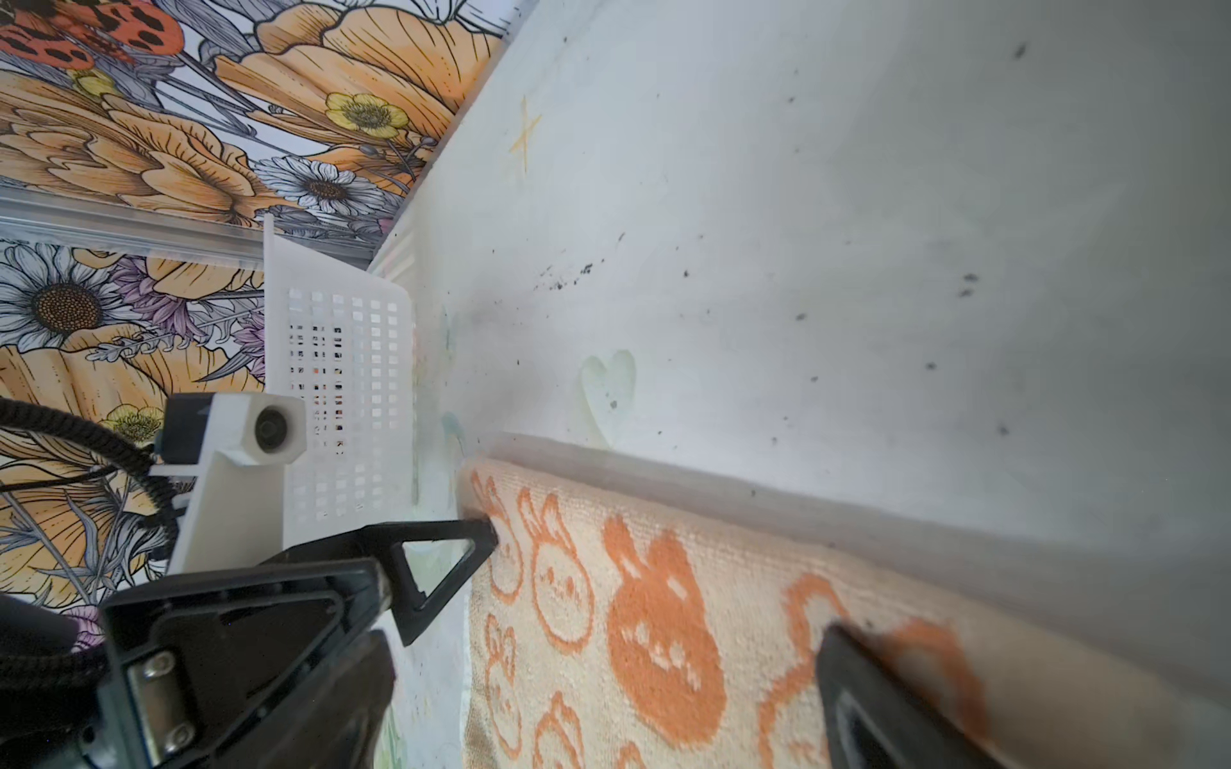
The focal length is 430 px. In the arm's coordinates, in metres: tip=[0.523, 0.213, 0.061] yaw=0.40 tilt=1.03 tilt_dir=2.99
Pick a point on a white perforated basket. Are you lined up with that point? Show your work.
White perforated basket: pixel (346, 400)
Going straight down, the gripper lands at: (714, 606)
Error right in the picture ≈ -0.314 m
Error up in the picture ≈ 0.056 m
Picture right, in the arm's axes = (cos(yaw), sin(yaw)) = (cos(0.40), sin(0.40)) = (0.921, 0.389)
Picture up, in the arm's axes = (-sin(yaw), cos(yaw)) = (-0.389, 0.921)
Move = error right × picture right + error up × picture up = -0.314 × (0.921, 0.389) + 0.056 × (-0.389, 0.921) = (-0.311, -0.071) m
Target = tip + move = (0.523, 0.213) + (-0.311, -0.071) = (0.212, 0.142) m
Distance to move = √((-0.311)² + (-0.071)²) = 0.319 m
Lined up (within 0.02 m)? 0.319 ≥ 0.02, so no
